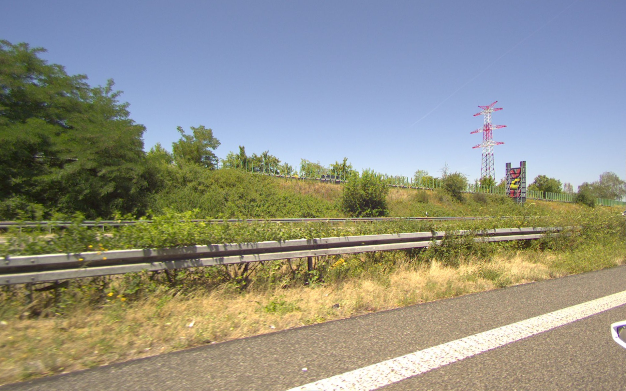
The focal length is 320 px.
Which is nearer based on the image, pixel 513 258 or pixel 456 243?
pixel 456 243

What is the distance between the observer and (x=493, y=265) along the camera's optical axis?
279 inches

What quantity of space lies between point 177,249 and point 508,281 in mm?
5832

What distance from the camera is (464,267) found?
7.11 meters

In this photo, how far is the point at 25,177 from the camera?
19533mm

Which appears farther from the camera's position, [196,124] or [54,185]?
[196,124]

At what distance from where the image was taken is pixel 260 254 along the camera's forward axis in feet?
16.8

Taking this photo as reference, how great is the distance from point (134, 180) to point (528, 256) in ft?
85.9

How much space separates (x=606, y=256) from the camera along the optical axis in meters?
8.30

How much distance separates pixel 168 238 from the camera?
438 cm

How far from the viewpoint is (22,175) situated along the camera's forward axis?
19.6m

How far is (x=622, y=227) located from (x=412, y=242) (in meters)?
10.5

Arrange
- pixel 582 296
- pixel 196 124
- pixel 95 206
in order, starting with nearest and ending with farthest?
1. pixel 582 296
2. pixel 95 206
3. pixel 196 124

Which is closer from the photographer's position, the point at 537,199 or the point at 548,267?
the point at 548,267

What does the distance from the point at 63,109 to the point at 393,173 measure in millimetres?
36481

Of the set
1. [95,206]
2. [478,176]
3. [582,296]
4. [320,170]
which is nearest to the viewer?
[582,296]

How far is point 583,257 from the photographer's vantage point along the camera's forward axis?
8.04 m

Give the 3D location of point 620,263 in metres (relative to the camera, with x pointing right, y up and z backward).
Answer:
(7.56, -1.56, -7.95)

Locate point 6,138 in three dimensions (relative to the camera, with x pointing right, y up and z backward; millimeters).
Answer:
(-17744, 3292, -18460)

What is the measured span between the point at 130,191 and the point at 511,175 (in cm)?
5164

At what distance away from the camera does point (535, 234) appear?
9272mm

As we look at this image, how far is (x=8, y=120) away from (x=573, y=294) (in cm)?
2910

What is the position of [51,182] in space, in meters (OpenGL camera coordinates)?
(-17.13, 0.96, -20.80)
